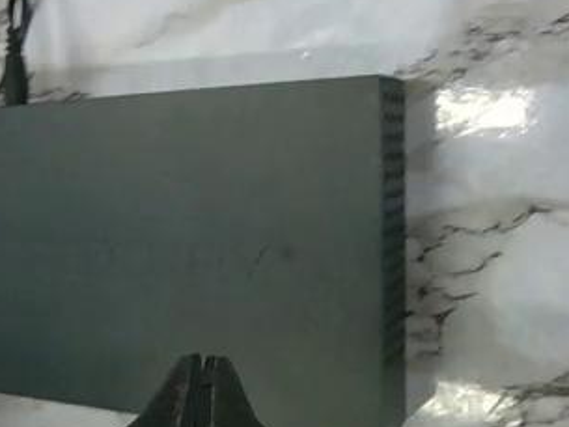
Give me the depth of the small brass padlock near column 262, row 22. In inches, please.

not in the image

At which pixel can you see the switch, and how far away, in inches?

column 174, row 243, 8.4 inches

